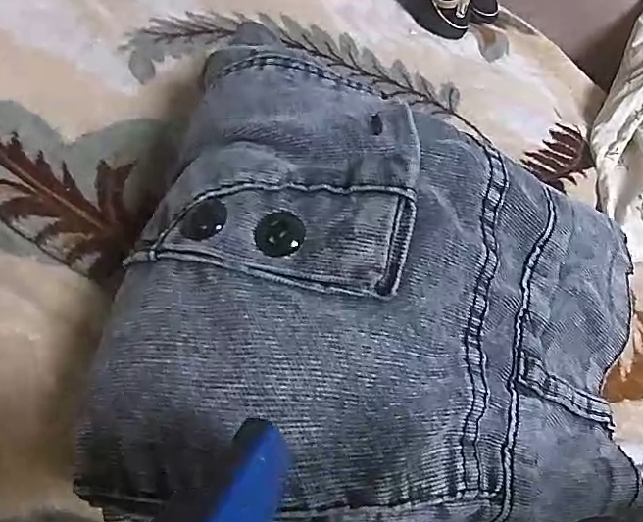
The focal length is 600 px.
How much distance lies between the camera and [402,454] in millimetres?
163

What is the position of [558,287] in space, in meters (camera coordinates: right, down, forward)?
(0.098, 0.011, 0.236)

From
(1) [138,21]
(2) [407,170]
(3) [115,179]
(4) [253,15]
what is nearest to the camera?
(2) [407,170]

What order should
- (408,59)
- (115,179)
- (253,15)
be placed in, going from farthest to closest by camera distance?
(408,59)
(253,15)
(115,179)

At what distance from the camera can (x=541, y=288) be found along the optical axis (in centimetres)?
23.2

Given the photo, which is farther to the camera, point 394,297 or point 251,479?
point 394,297

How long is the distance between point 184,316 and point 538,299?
141 millimetres

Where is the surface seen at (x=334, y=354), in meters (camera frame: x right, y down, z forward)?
(0.003, 0.025, 0.164)

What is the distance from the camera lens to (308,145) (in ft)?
0.65

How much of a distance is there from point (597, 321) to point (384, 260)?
0.388ft

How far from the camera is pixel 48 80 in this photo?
26.4 centimetres

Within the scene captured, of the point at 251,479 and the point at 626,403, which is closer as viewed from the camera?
the point at 251,479

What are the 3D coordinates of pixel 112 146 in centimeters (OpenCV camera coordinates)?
(-10.0, -5.2, 26.6)

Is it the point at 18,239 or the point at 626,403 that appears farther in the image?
the point at 626,403

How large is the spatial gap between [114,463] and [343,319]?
7.6 cm

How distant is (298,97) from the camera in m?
0.21

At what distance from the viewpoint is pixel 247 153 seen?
188 mm

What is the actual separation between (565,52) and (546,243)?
1.438ft

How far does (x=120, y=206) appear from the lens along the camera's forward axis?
25.4 cm

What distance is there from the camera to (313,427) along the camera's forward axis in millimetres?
153

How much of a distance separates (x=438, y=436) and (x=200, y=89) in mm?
223

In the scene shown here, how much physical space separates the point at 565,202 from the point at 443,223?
0.09 m

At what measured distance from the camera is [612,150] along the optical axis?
47.5 cm
